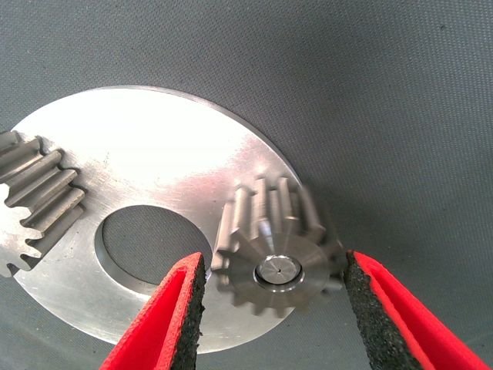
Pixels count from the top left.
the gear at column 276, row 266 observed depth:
88 mm
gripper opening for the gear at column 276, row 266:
35 mm
